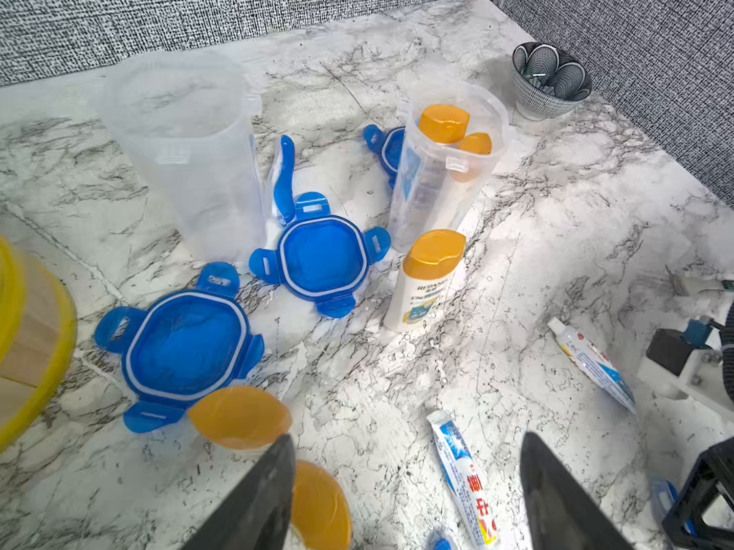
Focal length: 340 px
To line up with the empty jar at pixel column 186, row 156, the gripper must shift left.
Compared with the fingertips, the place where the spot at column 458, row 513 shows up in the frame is lower.
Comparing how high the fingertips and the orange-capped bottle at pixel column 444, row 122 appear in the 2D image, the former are lower.
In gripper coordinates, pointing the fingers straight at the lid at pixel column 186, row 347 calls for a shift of 0.163m to the left and 0.089m down.
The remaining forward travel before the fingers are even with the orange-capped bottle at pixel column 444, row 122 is 0.217m.
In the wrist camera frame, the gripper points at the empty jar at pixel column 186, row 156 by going up.
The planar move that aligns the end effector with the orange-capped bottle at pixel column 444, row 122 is 0.034m to the right and 0.054m up.
